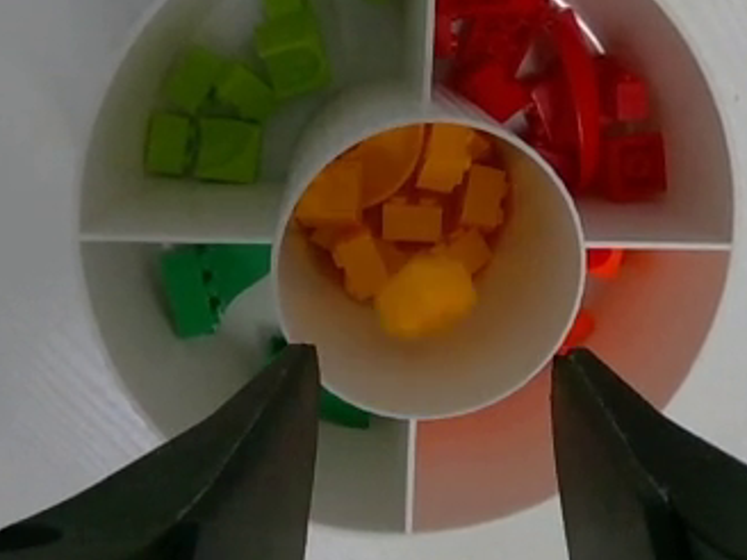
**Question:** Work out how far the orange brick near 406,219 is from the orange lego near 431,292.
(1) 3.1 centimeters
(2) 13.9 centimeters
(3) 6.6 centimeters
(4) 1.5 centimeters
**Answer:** 1

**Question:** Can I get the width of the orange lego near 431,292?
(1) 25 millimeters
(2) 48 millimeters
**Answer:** 1

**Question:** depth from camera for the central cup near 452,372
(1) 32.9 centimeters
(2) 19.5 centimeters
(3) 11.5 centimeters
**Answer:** 2

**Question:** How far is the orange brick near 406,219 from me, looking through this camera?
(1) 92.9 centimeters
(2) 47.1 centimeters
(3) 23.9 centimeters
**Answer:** 3

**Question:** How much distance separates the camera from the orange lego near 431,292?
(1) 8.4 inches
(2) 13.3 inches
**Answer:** 1

